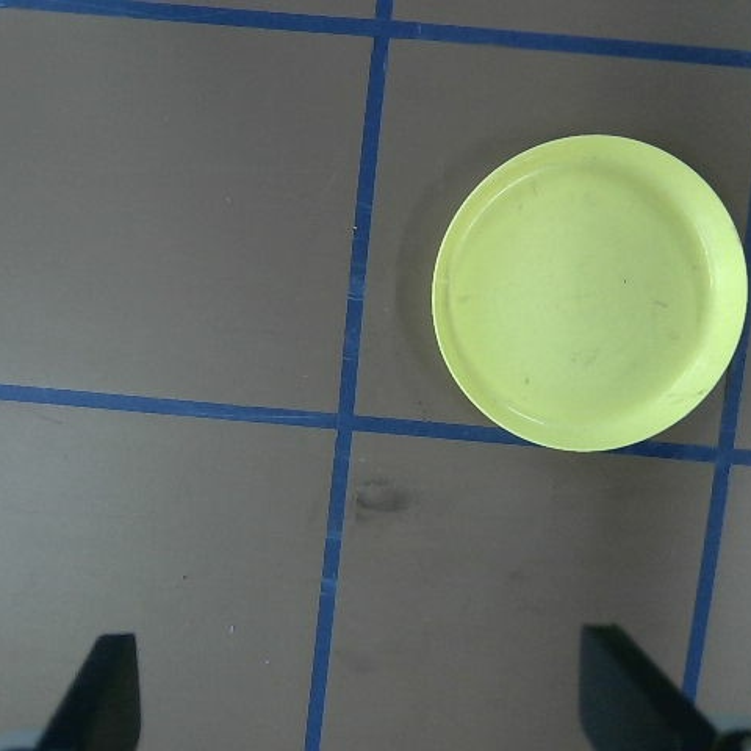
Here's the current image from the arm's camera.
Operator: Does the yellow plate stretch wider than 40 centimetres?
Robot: nope
